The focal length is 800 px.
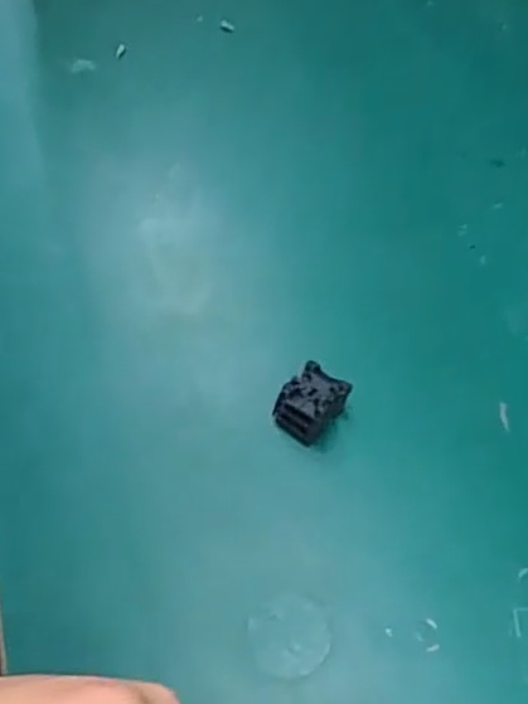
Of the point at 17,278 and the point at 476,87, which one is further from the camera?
the point at 476,87

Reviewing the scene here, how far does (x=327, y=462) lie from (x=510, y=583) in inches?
3.25

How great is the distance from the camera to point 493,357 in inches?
13.07

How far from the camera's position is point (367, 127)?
0.421 metres

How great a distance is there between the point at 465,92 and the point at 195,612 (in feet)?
0.982

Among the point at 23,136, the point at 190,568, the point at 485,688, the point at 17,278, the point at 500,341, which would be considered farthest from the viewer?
the point at 23,136

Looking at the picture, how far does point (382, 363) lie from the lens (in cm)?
33.9

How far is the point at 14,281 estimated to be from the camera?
370 millimetres

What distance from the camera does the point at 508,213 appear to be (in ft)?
1.227

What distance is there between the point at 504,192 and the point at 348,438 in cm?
15.0

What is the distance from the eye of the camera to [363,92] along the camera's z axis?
17.29 inches

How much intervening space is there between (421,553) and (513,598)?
36mm

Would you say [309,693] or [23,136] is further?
[23,136]

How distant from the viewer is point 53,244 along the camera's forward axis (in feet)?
1.264

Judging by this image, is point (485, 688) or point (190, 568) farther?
point (190, 568)

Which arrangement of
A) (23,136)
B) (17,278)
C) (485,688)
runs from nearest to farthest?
(485,688)
(17,278)
(23,136)

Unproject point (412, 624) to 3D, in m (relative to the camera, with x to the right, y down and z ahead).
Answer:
(0.052, 0.096, 0.276)

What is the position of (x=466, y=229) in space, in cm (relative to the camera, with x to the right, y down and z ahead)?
(9.4, -5.6, 37.0)

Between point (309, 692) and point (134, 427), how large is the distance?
125mm

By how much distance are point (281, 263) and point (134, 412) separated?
9.9cm

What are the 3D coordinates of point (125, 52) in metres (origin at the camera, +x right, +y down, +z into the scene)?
(-0.076, -0.164, 0.458)

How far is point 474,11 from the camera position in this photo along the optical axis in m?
0.465

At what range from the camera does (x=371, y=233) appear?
37.3 cm
